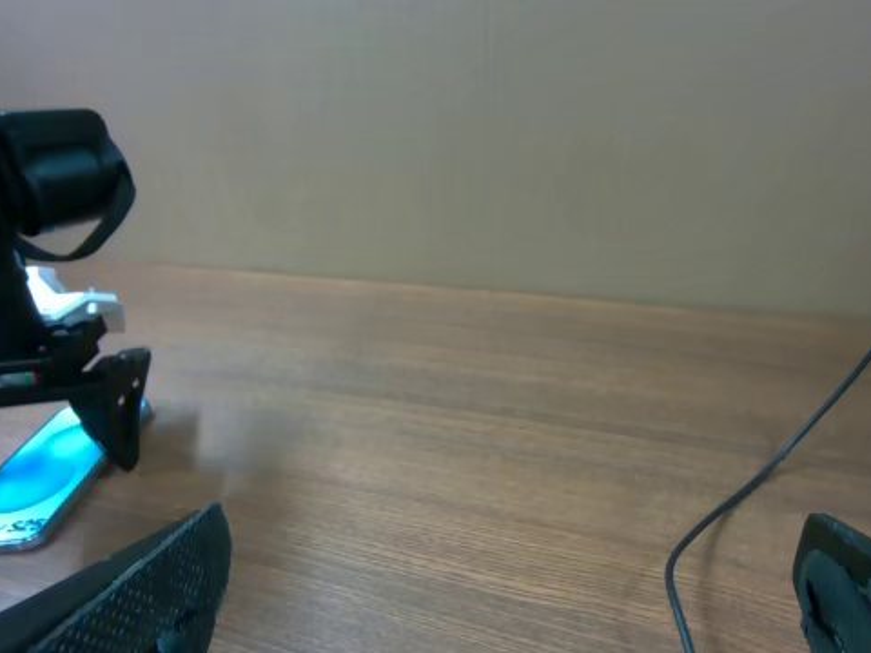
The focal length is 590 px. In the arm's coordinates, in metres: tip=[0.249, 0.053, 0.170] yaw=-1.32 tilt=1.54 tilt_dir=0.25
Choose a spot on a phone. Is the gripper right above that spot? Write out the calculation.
Phone: pixel (4, 517)
Going straight down, the gripper lands: below the picture
Error right in the picture ≈ -0.310 m
Error up in the picture ≈ 0.190 m
Picture right, in the arm's axes = (cos(yaw), sin(yaw)) = (cos(-1.32), sin(-1.32)) = (0.248, -0.969)
Picture up, in the arm's axes = (-sin(yaw), cos(yaw)) = (0.969, 0.248)
Move = error right · picture right + error up · picture up = -0.310 · (0.248, -0.969) + 0.190 · (0.969, 0.248) = (0.107, 0.348) m
New position = tip + move = (0.249, 0.053) + (0.107, 0.348) = (0.356, 0.401) m
Length of the move = √(0.107² + 0.348²) = 0.364 m
Lined up (within 0.02 m)? 0.364 ≥ 0.02, so no
